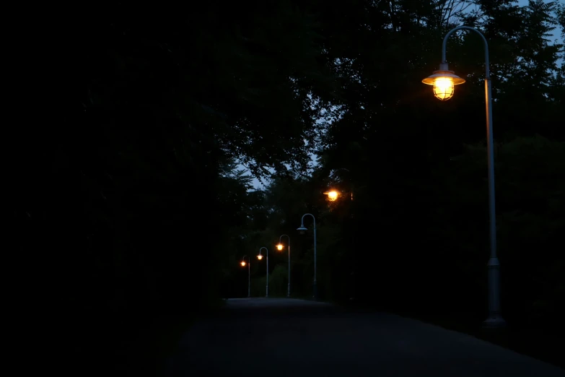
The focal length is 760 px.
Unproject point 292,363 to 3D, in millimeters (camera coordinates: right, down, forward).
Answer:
(135, 2342, 10141)

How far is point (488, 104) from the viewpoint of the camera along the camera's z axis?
51.8ft

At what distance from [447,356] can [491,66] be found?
1570 centimetres

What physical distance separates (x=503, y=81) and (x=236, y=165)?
1446 centimetres

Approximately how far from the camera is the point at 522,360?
10.1 meters

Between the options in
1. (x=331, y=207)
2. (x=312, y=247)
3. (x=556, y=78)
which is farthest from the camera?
(x=312, y=247)

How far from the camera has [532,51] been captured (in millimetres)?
25625

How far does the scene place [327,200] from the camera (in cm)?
4119

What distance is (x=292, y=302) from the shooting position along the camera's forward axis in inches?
1559

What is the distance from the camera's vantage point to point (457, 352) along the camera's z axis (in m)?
11.2

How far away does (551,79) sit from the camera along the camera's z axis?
2584cm

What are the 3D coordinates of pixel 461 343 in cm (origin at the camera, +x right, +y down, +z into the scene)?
(293, 253, 1239)

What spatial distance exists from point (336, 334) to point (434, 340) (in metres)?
2.17

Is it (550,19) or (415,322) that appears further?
(550,19)

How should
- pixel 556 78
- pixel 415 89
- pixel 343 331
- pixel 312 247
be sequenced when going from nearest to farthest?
pixel 343 331
pixel 415 89
pixel 556 78
pixel 312 247

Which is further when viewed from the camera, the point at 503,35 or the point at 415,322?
the point at 503,35

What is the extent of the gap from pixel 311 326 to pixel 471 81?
34.8 ft

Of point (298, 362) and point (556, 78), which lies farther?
point (556, 78)

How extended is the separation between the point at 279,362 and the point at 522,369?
3.13 meters

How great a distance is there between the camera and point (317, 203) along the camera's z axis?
58.6 meters

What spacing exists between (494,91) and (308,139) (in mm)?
6531

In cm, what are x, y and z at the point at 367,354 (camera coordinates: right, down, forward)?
(123, 240, 1094)

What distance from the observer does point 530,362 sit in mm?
9883
